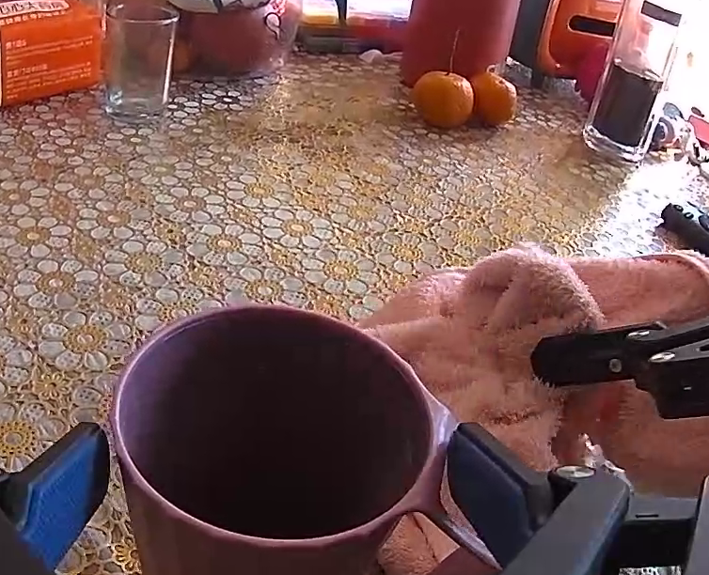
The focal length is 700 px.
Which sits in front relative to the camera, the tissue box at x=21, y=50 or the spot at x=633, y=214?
Looks like the tissue box at x=21, y=50.
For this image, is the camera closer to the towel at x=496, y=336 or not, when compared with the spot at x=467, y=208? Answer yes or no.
Yes
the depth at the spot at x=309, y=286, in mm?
Estimated at 364 mm.
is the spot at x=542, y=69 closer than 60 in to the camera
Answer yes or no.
Yes
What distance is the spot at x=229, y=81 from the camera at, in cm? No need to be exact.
57 cm or so.
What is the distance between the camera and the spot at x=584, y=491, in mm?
Looks like 93 mm.
